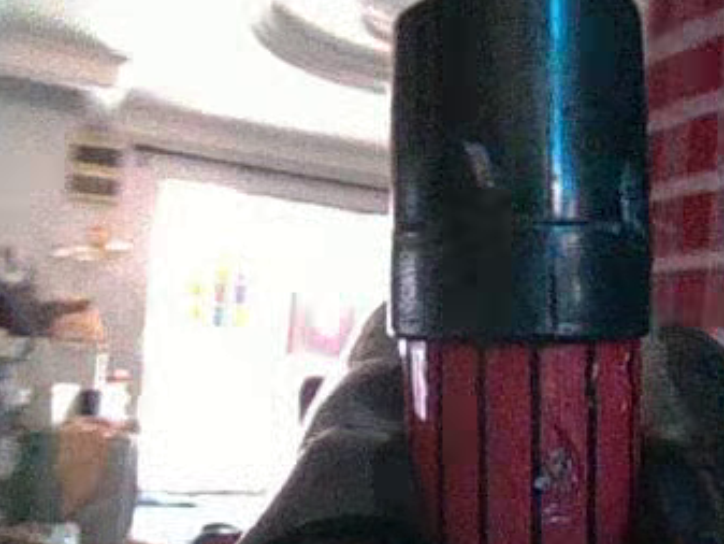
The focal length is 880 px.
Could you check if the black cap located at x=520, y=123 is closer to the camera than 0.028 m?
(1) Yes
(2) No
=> 2
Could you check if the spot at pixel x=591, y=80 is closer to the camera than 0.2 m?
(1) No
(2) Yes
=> 2
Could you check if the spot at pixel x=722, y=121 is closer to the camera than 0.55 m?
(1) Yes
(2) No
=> 1
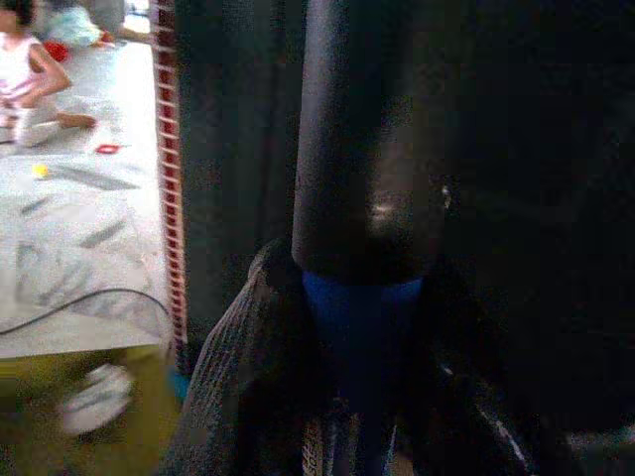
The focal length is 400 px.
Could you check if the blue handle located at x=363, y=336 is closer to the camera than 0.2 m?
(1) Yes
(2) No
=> 1
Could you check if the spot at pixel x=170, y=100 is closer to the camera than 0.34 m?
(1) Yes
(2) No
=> 2
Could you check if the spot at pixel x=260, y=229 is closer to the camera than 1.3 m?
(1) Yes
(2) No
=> 1
